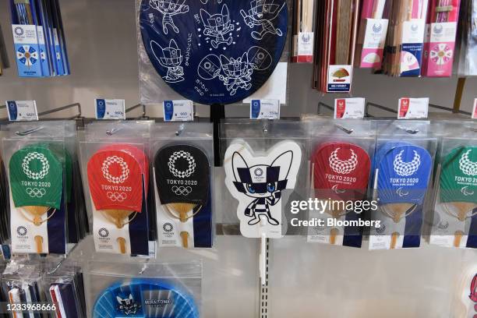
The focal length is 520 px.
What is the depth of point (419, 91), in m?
1.03
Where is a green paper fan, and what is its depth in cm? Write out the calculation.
Pixel: (36, 177)
Endpoints: (30, 146), (41, 206)
Size in pixels = √((41 − 30)² + (206 − 146)²) = 61 px
Real size ≈ 10.2 cm
Distance from the camera = focal length × real size ÷ size in pixels = 520 × 10.2 ÷ 61 = 87.0 cm
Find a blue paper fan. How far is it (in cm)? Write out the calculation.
Pixel: (404, 174)
Endpoints: (389, 203), (418, 146)
Size in pixels = √((418 − 389)² + (203 − 146)²) = 64 px
Real size ≈ 10.7 cm
Distance from the camera = focal length × real size ÷ size in pixels = 520 × 10.7 ÷ 64 = 86.9 cm
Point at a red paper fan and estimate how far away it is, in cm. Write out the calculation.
Pixel: (116, 179)
Endpoints: (108, 146), (123, 210)
Size in pixels = √((123 − 108)² + (210 − 146)²) = 66 px
Real size ≈ 10.8 cm
Distance from the camera = focal length × real size ÷ size in pixels = 520 × 10.8 ÷ 66 = 85.1 cm
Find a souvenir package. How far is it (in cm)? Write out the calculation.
Pixel: (118, 187)
Endpoints: (109, 121), (126, 252)
Size in pixels = √((126 − 109)² + (252 − 121)²) = 132 px
Real size ≈ 22.0 cm
Distance from the camera = focal length × real size ÷ size in pixels = 520 × 22.0 ÷ 132 = 86.7 cm
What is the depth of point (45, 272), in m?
0.98
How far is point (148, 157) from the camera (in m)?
0.87
